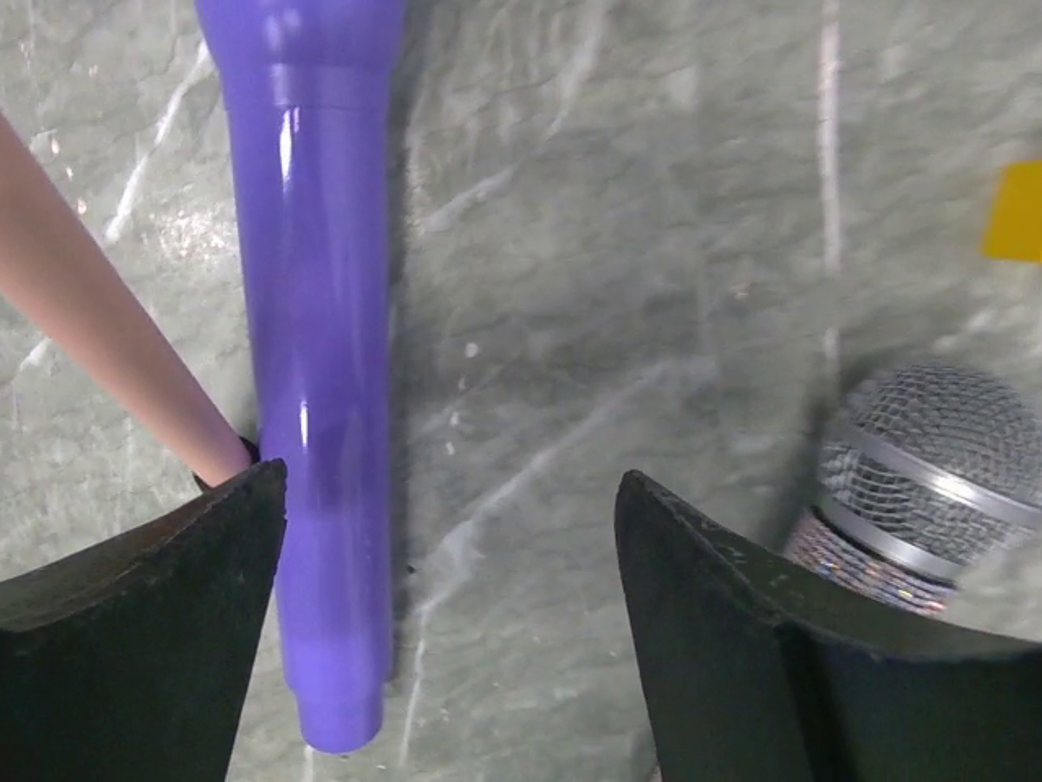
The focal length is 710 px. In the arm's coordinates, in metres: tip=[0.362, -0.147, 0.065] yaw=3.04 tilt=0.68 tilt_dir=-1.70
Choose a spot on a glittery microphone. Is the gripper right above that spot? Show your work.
Glittery microphone: pixel (938, 455)
Going straight down, the gripper lands at: (454, 417)
Error right in the picture ~ 0.111 m
Error up in the picture ~ 0.002 m
Picture right, in the arm's axes = (cos(yaw), sin(yaw)) = (cos(3.04), sin(3.04)) = (-0.995, 0.101)
Picture up, in the arm's axes = (-sin(yaw), cos(yaw)) = (-0.101, -0.995)
Move = error right * picture right + error up * picture up = 0.111 * (-0.995, 0.101) + 0.002 * (-0.101, -0.995) = (-0.111, 0.009) m
Target = tip + move = (0.362, -0.147) + (-0.111, 0.009) = (0.251, -0.138) m
Length of the move = sqrt((-0.111)**2 + 0.009**2) = 0.111 m
Lined up (within 0.02 m)? 0.111 >= 0.02, so no
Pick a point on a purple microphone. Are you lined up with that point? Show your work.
Purple microphone: pixel (305, 52)
Going straight down, the gripper lands at: (454, 417)
Error right in the picture ~ -0.030 m
Error up in the picture ~ 0.086 m
Picture right, in the arm's axes = (cos(yaw), sin(yaw)) = (cos(3.04), sin(3.04)) = (-0.995, 0.101)
Picture up, in the arm's axes = (-sin(yaw), cos(yaw)) = (-0.101, -0.995)
Move = error right * picture right + error up * picture up = -0.030 * (-0.995, 0.101) + 0.086 * (-0.101, -0.995) = (0.021, -0.089) m
Target = tip + move = (0.362, -0.147) + (0.021, -0.089) = (0.383, -0.236) m
Length of the move = sqrt(0.021**2 + (-0.089)**2) = 0.091 m
Lined up (within 0.02 m)? 0.091 >= 0.02, so no
